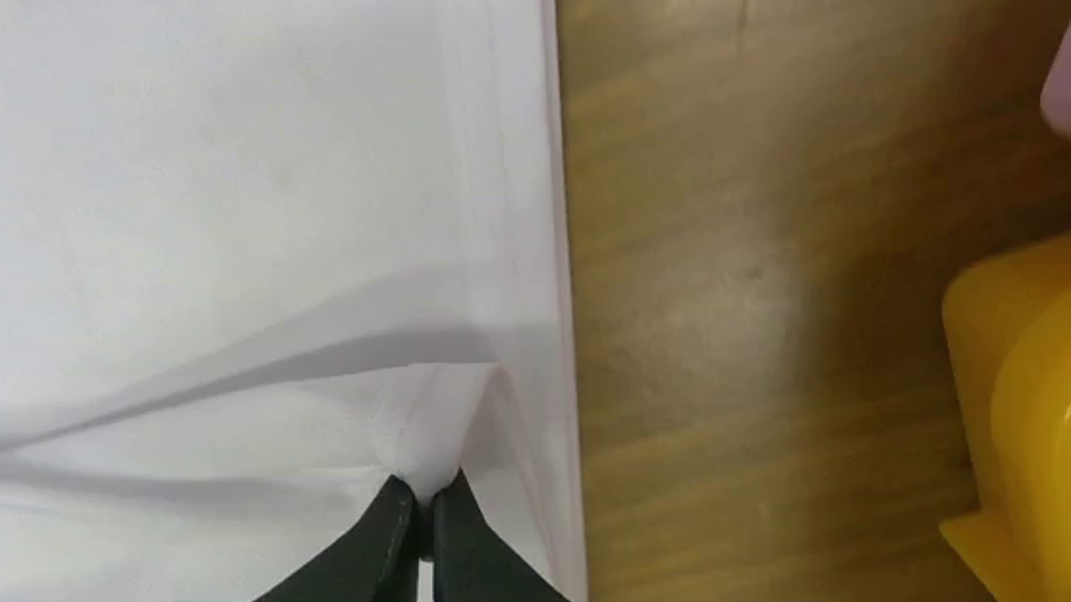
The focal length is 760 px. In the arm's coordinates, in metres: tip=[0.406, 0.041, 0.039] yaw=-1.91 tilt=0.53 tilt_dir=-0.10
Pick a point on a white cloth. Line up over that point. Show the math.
White cloth: at (203, 259)
Going straight down, the gripper lands at: (443, 438)
Gap right in the image ≈ -0.052 m
Gap up in the image ≈ 0.039 m
Image right, in the arm's axes = (cos(yaw), sin(yaw)) = (cos(-1.91), sin(-1.91)) = (-0.333, -0.943)
Image up, in the arm's axes = (-sin(yaw), cos(yaw)) = (0.943, -0.333)
Move = gap right * image right + gap up * image up = -0.052 * (-0.333, -0.943) + 0.039 * (0.943, -0.333) = (0.054, 0.036) m
New position = tip + move = (0.406, 0.041) + (0.054, 0.036) = (0.460, 0.077) m
Distance to move = sqrt(0.054^2 + 0.036^2) = 0.065 m
Already lined up (within 0.02 m)? 0.065 >= 0.02, so no
